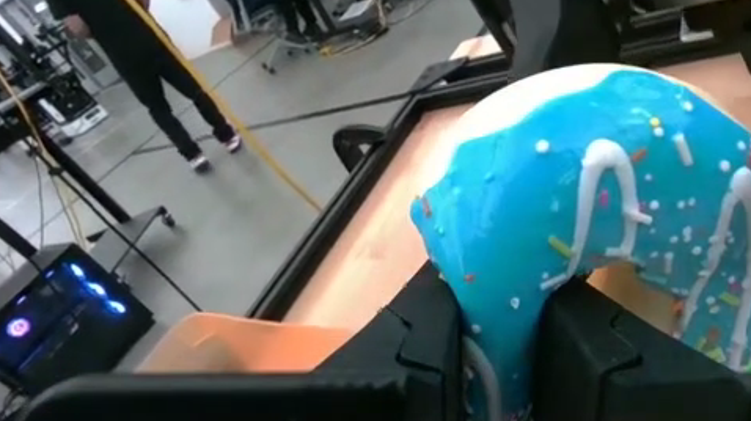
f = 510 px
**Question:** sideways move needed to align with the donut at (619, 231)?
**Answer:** Probably 17 millimeters right.

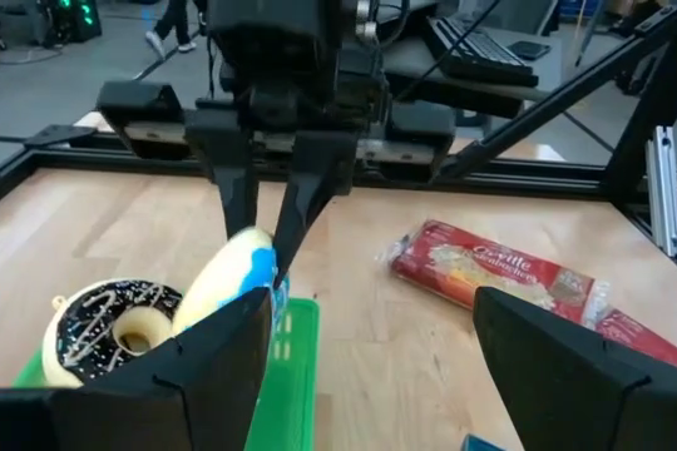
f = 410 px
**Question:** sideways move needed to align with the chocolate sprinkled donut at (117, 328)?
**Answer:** Probably 123 millimeters left.

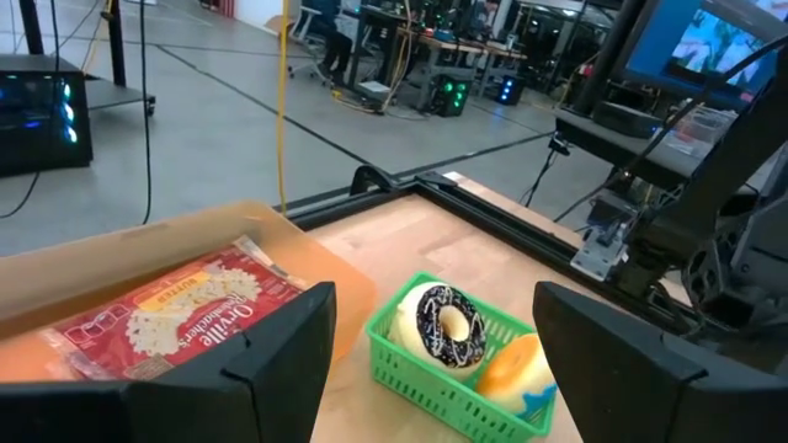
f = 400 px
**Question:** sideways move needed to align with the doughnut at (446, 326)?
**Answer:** Probably 29 millimeters right.

